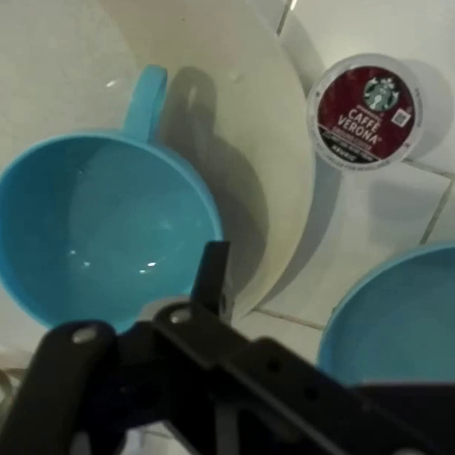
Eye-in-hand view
<question>Is the 10cm finger gap too small to fit the lid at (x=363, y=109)? Reply YES or NO.</question>
<answer>NO</answer>
<question>In image coordinates, is the blue bowl at (x=432, y=324) located right or left of the lid?</question>
<answer>Right</answer>
<question>If the robot picked up the white plate at (x=7, y=16), would it need to carry it left or right to reach the blue bowl at (x=432, y=324)?</question>
<answer>Right</answer>
<question>When the blue bowl at (x=432, y=324) is moved to the light-blue cup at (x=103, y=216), does it go right or left in the photo?</question>
<answer>Left</answer>
<question>Toward the light-blue cup in the image: is the lid moved up or down?</question>
<answer>Down</answer>
<question>Compared with the blue bowl at (x=432, y=324), is the lid down or up in the picture?</question>
<answer>Up</answer>
